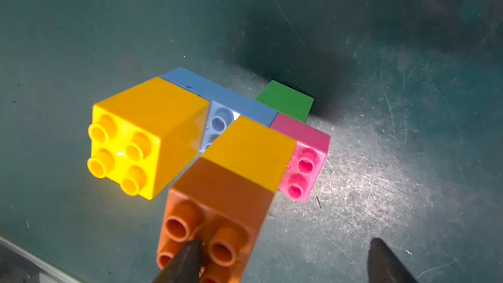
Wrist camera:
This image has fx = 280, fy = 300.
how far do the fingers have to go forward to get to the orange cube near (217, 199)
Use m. 0.008 m
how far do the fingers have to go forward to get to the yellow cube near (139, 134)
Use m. 0.036 m
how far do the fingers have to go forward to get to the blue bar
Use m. 0.076 m
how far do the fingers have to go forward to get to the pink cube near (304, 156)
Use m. 0.051 m
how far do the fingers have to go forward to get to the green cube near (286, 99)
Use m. 0.098 m
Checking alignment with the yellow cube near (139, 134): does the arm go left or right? left
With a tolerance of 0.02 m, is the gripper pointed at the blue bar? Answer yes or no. no
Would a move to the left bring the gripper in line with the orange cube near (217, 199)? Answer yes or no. yes
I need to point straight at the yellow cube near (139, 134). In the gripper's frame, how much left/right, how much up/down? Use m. left 0.058 m and up 0.024 m
